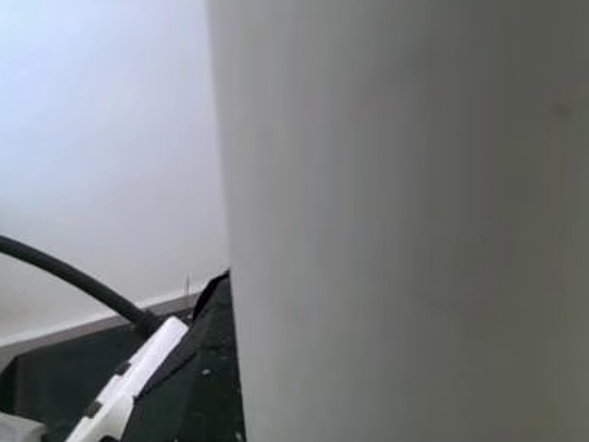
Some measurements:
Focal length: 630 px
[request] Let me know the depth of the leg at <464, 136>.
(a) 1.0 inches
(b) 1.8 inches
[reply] b
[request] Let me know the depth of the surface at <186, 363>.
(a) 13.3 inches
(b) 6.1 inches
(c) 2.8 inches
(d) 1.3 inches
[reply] c
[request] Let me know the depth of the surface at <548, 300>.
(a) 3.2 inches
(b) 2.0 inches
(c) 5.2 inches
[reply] b
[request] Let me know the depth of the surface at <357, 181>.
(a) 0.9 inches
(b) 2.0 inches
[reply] b
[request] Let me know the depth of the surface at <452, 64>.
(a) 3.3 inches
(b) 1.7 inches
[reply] b
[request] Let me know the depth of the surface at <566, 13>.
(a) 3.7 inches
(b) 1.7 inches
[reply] b
